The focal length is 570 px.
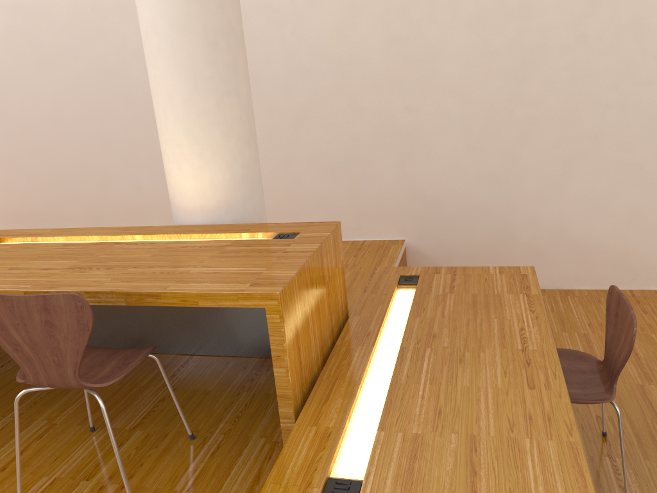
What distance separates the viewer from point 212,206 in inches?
95.9

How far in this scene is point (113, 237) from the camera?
7.84 feet

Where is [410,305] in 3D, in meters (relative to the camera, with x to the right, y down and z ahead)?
(0.35, 0.25, 2.41)

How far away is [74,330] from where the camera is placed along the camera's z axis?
59.8 inches

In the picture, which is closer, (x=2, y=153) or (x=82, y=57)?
(x=82, y=57)

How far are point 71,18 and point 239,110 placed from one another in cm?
259

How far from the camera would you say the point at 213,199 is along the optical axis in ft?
7.97

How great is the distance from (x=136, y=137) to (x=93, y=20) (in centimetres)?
88

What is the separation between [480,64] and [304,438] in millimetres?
2851

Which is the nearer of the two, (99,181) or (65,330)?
(65,330)

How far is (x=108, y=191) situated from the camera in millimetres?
4566

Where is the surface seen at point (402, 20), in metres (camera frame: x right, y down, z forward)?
(0.47, -1.45, 3.65)

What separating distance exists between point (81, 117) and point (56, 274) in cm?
290

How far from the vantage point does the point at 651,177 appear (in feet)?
11.7

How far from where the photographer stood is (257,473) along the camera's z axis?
5.85 ft

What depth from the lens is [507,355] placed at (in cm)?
189

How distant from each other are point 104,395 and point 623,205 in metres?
3.23

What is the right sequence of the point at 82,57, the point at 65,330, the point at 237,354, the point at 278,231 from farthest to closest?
the point at 82,57 > the point at 237,354 > the point at 278,231 > the point at 65,330

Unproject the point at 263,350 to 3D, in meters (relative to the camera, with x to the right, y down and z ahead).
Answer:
(-0.29, 0.46, 2.51)

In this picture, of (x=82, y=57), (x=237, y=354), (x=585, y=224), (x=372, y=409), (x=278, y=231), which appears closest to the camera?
(x=372, y=409)

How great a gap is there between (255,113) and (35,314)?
9.22 feet

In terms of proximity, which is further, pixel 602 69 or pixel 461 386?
pixel 602 69

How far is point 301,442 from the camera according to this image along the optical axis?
5.04 feet
